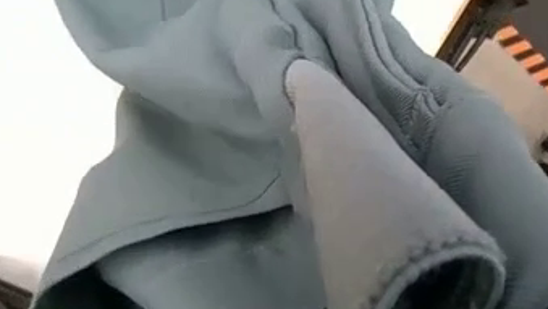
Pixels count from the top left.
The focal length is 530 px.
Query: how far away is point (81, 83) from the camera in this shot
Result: 0.390 m
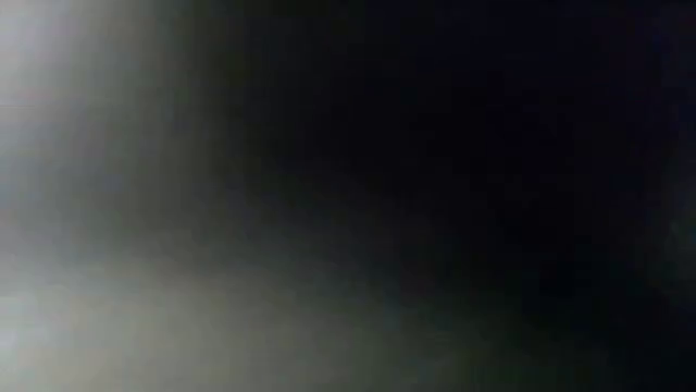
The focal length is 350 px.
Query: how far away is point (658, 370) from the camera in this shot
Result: 0.019 m
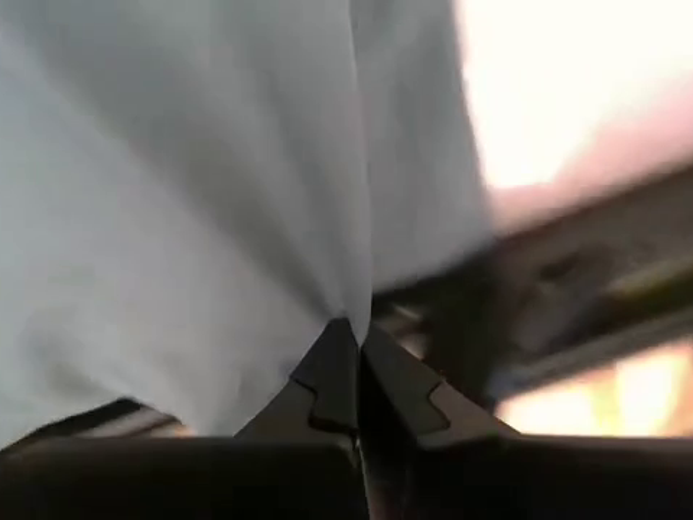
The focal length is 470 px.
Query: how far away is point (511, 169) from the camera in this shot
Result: 0.164 m
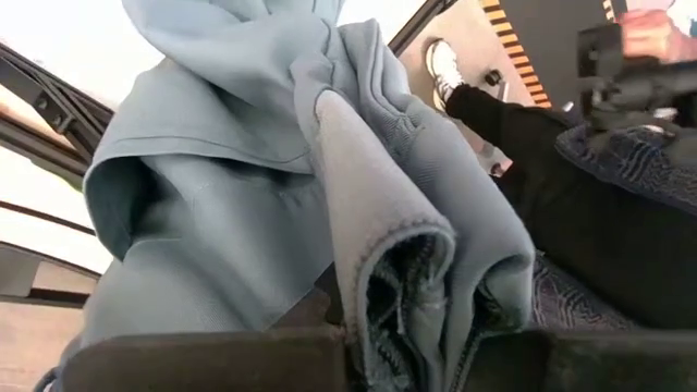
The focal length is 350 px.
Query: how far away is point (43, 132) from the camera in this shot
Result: 0.340 m
